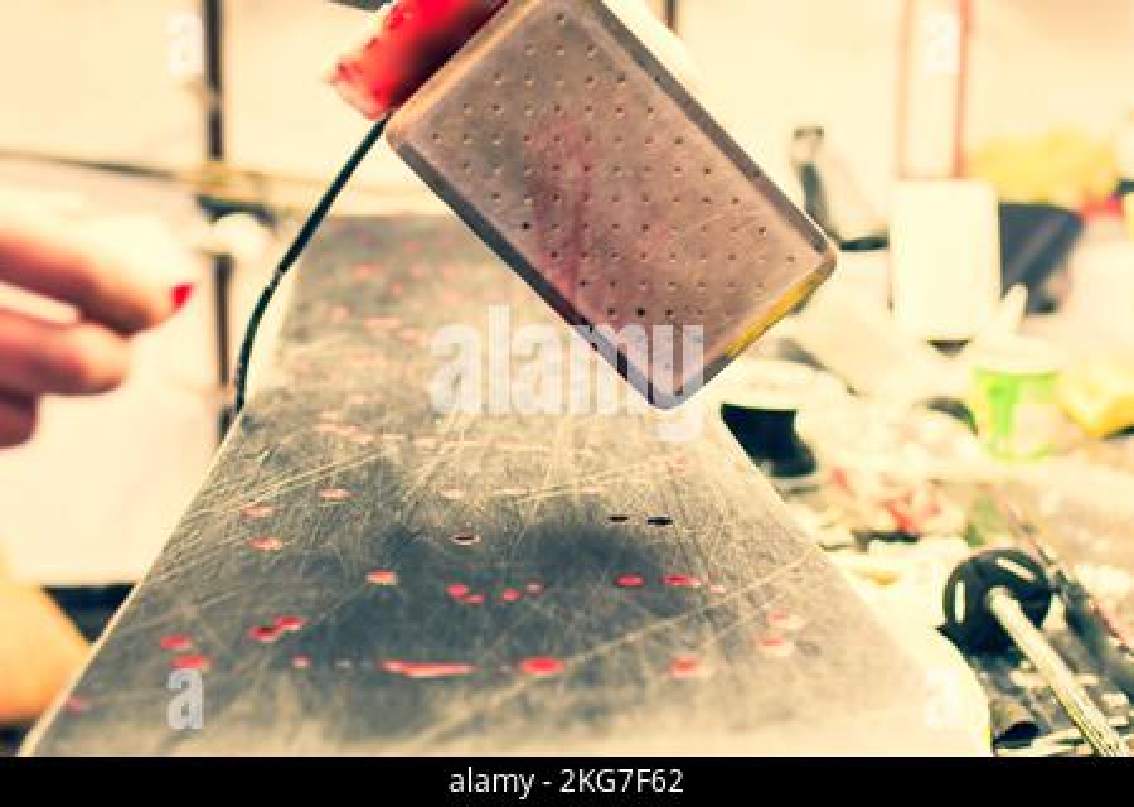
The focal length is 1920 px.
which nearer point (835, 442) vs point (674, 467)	point (674, 467)
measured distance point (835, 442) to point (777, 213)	2 feet
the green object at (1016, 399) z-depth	5 feet
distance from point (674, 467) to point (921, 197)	3 feet
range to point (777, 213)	3 feet
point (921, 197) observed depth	6 feet
